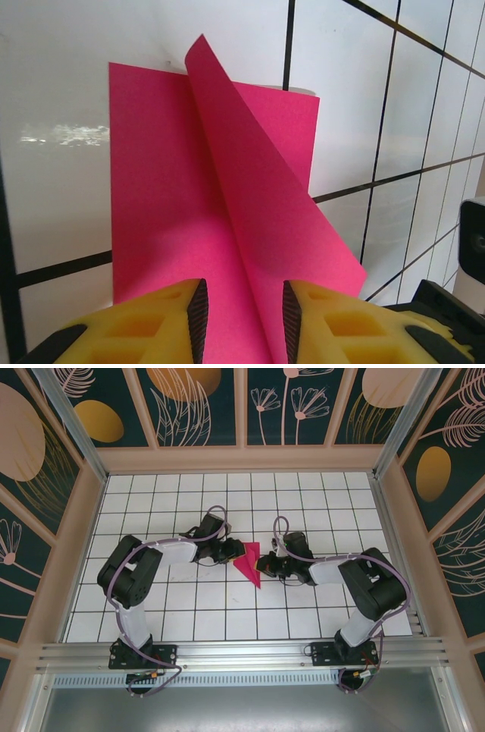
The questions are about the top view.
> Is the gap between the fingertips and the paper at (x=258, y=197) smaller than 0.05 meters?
yes
